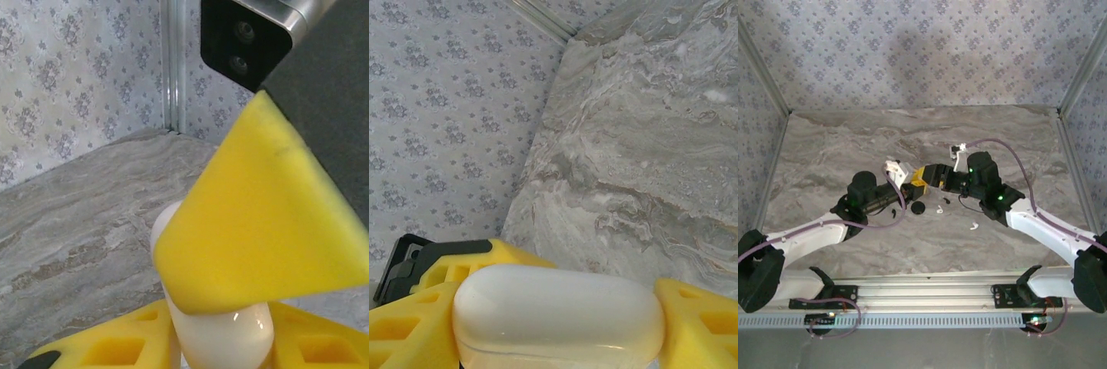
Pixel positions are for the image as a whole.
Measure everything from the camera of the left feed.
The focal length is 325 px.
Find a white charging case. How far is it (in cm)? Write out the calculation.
Position in the image: (220, 339)
Edges: (177, 336), (270, 349)
Apparent size = √((270 − 177)² + (349 − 336)²) = 94 px
Actual size ≈ 1.9 cm
Depth = focal length × actual size ÷ apparent size = 325 × 1.9 ÷ 94 = 6.6 cm
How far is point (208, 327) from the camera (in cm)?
6.3
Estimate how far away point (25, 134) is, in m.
0.544
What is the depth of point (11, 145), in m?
0.531
